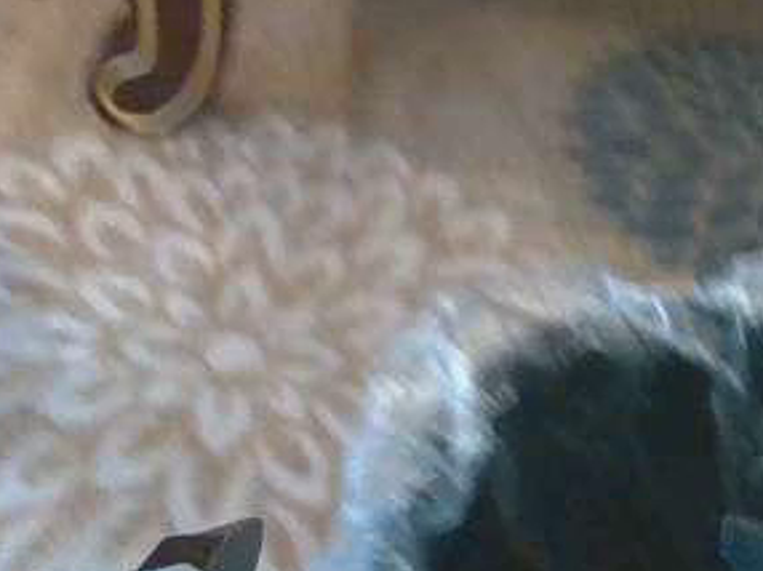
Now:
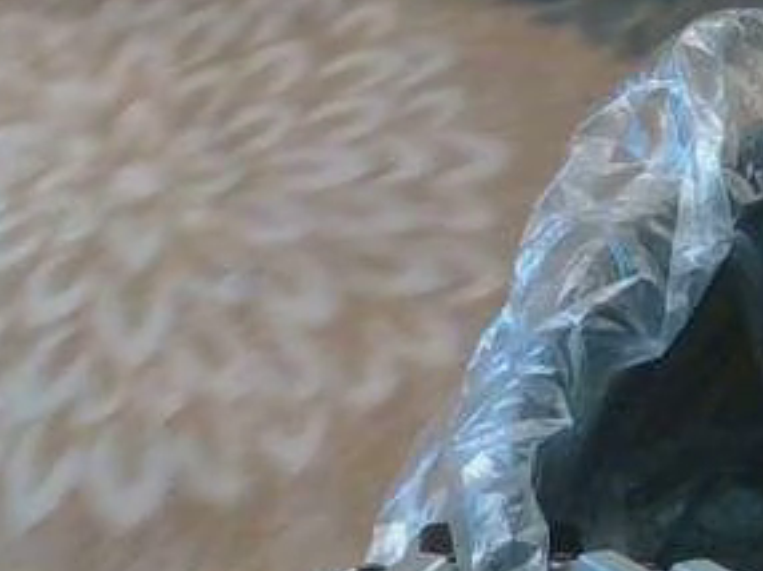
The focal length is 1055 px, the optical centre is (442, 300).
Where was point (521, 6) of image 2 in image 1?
[637, 240]
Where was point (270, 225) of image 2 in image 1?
[361, 425]
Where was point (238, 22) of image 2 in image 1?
[356, 207]
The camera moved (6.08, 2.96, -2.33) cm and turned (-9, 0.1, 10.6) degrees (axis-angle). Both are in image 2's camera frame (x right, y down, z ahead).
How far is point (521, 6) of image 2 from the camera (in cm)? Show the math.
Same point in image 1: (637, 240)
Lens distortion: small
With the camera's turn undone = (637, 240) rotated by (9, -0.1, -10.6) degrees = (610, 36)
Shift in x = 610 - 521 = 89 px
Pixels from centre = 610 - 442 = 168 px
Depth = (focal length * move right - pixels from centre * move ahead) / shift = (1055 * 6.08 - 168 * (-2.33)) / 89 = (6414.4 - (-391.44)) / 89 = 6805.84 / 89 = 76.5 cm
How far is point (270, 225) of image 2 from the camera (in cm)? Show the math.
Same point in image 1: (361, 425)
Lens distortion: small
With the camera's turn undone = (361, 425) rotated by (9, -0.1, -10.6) degrees = (369, 272)
Shift in x = 369 - 270 = 99 px
Pixels from centre = 369 - 442 = -73 px
Depth = (focal length * move right - pixels from centre * move ahead) / shift = (1055 * 6.08 - (-73) * (-2.33)) / 99 = (6414.4 - 170.09) / 99 = 6244.31 / 99 = 63.1 cm
